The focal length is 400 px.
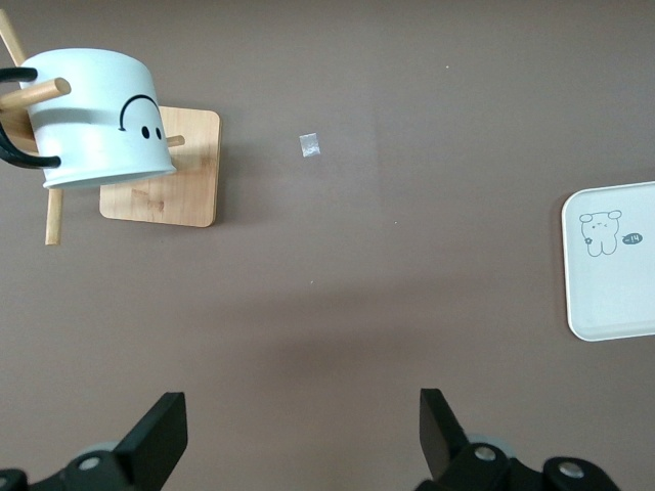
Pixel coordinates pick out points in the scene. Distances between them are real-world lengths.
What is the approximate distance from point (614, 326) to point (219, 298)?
57.1 cm

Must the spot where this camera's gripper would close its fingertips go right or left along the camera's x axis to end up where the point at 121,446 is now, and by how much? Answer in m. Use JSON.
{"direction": "left", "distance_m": 0.051}

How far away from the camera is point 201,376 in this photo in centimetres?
58.3

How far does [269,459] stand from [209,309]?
246mm

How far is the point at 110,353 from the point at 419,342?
0.455 m

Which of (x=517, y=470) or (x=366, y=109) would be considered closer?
(x=517, y=470)

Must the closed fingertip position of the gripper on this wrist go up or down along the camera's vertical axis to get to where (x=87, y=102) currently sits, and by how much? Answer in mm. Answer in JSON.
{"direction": "up", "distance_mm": 163}

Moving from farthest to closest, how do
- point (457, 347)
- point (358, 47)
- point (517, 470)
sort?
point (457, 347), point (358, 47), point (517, 470)

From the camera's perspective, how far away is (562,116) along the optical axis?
1.793ft

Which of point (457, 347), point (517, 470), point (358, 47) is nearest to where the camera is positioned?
point (517, 470)

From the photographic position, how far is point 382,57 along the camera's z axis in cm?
54.2

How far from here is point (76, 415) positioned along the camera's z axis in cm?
59.1

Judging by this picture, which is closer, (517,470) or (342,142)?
(517,470)

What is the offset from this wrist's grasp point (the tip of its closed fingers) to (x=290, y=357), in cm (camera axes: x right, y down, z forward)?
(-4.9, 9.5, 41.6)

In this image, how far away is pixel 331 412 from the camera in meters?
0.587

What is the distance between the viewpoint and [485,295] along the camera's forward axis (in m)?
0.569

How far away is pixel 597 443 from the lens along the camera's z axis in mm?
588

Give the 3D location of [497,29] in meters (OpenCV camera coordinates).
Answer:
(0.228, -0.302, 0.537)

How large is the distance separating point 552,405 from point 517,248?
0.243 m

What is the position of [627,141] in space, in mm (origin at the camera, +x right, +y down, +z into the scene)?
(415, -151, 549)

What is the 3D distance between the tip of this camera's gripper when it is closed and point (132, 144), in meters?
0.228

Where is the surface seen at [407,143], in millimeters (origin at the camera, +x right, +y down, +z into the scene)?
(107, -148, 552)

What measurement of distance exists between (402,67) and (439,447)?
529 millimetres

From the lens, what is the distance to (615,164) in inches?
21.72

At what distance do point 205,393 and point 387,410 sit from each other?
27.1 cm

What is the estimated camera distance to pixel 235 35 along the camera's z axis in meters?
0.540
